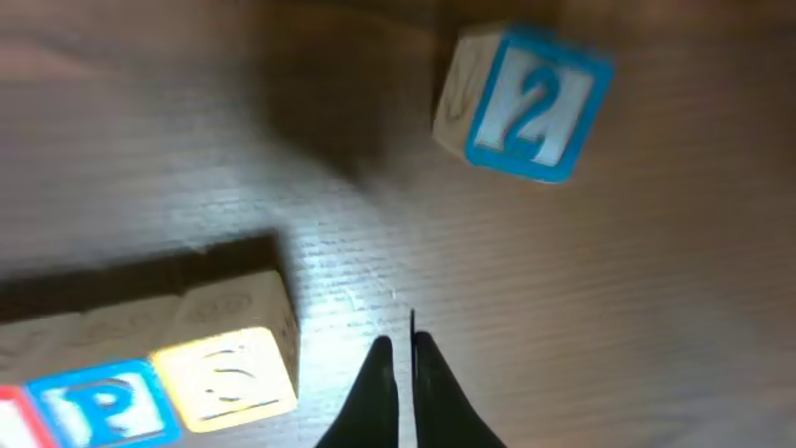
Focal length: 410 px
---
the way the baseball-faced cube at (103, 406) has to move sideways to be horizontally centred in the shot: right.
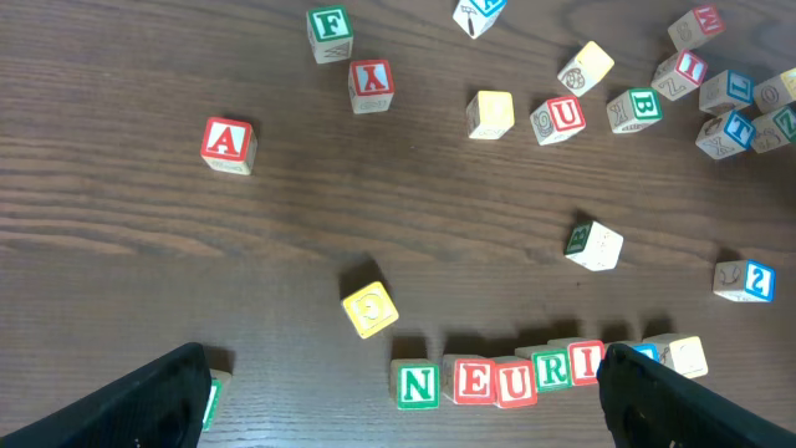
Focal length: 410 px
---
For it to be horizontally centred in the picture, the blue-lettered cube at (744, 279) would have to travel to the left.
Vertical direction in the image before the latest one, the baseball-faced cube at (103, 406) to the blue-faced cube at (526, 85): up.
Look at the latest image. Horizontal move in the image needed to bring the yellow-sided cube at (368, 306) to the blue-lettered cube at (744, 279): right.
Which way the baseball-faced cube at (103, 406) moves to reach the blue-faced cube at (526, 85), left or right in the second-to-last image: right.
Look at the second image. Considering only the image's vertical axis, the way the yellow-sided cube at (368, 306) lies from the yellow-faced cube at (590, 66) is down.
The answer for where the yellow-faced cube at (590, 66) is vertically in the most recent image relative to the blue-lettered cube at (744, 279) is up.
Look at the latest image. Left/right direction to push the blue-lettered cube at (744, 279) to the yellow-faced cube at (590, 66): left.
